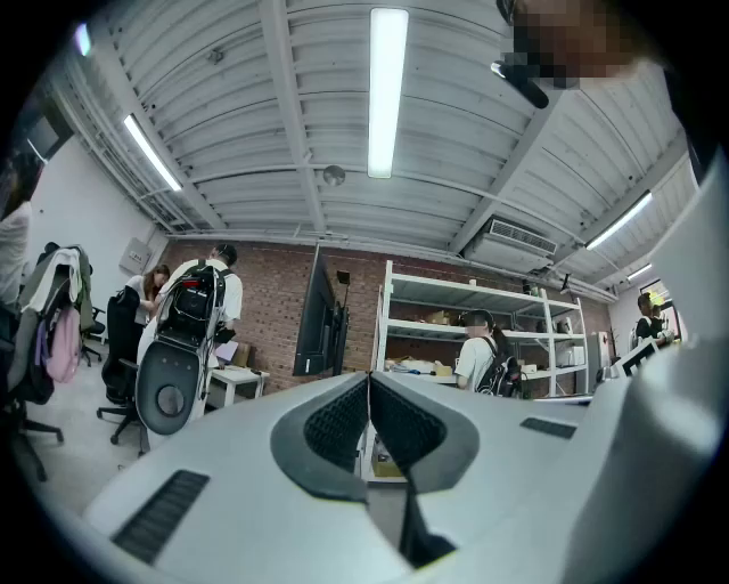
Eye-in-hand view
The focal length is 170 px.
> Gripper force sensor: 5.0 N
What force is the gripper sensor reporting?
The gripper sensor is reporting a force of 5.0 N.
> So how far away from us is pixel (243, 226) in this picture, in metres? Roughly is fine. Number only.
2.6
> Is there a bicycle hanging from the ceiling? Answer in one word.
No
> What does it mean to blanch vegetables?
Boil briefly, then cool in ice water
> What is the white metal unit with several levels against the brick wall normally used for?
Storing things
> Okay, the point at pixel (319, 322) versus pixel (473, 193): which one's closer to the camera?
point at pixel (319, 322)
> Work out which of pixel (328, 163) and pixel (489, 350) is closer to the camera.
pixel (489, 350)
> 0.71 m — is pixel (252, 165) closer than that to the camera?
no
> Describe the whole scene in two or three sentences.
A wide fisheye view shows an indoor workspace with a white ceiling, long bright lights and a brick wall at the back. Several people are around the room, some wearing backpack-like gear, and there are office chairs, a white table and white shelves. A pair of dark-padded gripper jaws is in the foreground.
